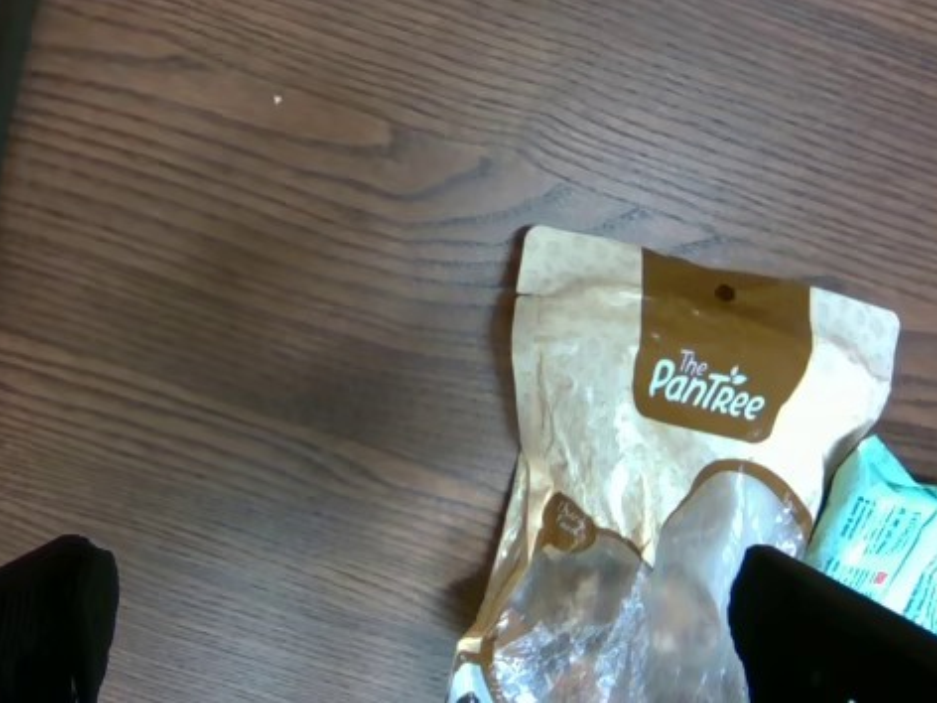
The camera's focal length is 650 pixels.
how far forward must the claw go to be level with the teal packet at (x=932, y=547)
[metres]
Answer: About 0.112 metres along the axis.
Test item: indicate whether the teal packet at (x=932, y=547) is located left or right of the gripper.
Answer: That's right.
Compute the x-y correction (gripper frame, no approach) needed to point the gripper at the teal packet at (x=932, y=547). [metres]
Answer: Shift 0.194 metres right and 0.100 metres down.
